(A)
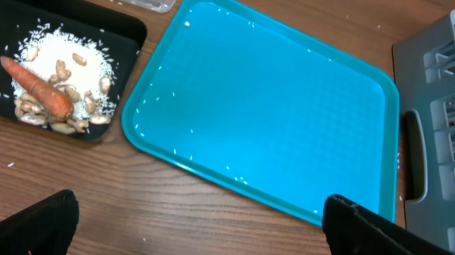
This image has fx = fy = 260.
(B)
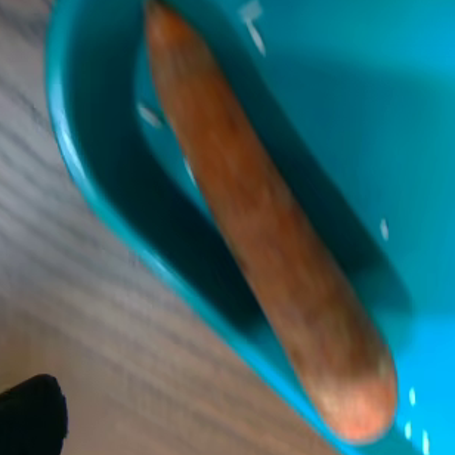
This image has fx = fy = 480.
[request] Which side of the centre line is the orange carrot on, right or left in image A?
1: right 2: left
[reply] 2
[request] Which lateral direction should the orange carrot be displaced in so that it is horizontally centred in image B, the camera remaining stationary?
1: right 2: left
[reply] 2
